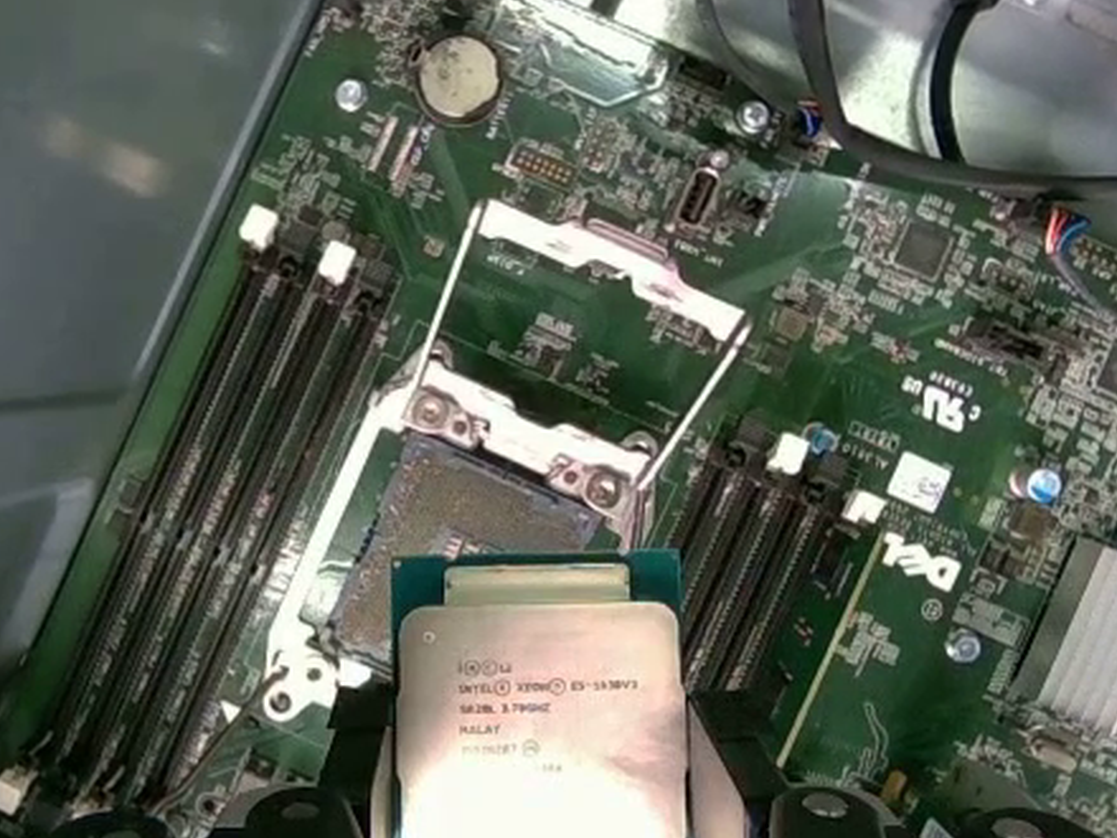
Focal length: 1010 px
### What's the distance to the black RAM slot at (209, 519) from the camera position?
The black RAM slot at (209, 519) appears at a camera distance of 9.9 inches.

